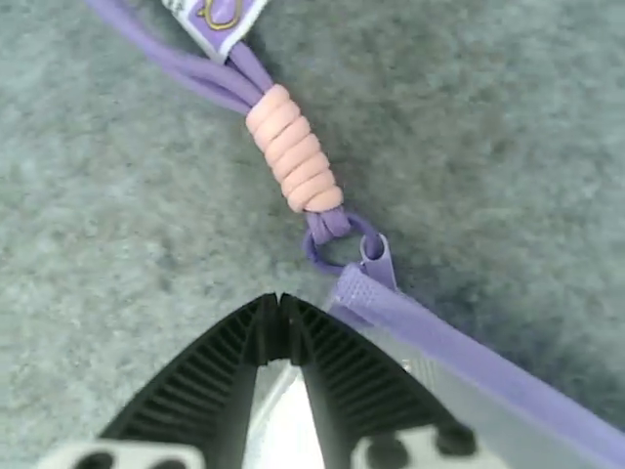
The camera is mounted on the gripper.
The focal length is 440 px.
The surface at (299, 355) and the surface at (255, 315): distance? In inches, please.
0.6 in

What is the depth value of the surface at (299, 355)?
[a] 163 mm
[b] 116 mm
[b] 116 mm

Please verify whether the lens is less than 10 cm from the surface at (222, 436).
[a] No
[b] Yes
[b] Yes

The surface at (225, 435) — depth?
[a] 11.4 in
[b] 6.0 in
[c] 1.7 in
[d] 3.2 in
[d] 3.2 in

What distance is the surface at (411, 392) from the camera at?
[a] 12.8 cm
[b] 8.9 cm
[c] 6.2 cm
[b] 8.9 cm

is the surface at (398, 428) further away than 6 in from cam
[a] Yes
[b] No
[b] No

